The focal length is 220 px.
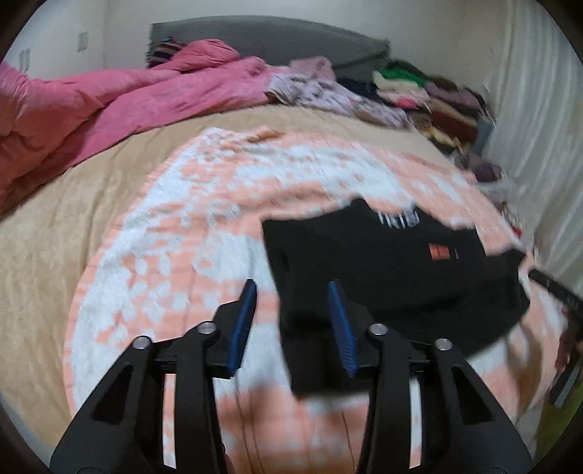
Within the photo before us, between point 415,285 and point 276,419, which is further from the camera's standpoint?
point 415,285

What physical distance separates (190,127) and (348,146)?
17.97 inches

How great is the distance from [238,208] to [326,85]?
94.3 centimetres

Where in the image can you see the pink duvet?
[109, 106]

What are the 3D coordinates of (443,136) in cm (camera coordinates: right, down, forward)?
(119.7, -75.1, 134.6)

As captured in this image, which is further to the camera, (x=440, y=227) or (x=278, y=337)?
(x=440, y=227)

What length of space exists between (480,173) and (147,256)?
180.9 centimetres

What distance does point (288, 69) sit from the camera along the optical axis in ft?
4.257

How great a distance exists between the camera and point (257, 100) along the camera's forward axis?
76.7 cm

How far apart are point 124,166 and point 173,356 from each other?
0.494m

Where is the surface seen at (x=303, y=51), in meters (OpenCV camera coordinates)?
(0.100, -1.492, 1.408)

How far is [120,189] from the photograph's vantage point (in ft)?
1.033

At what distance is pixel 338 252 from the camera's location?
24.7 cm

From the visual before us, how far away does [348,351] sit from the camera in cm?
6.9

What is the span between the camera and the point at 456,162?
124.5 cm

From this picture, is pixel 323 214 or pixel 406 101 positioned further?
pixel 406 101

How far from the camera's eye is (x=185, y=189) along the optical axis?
33.1 cm

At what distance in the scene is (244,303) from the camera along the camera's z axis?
0.095m
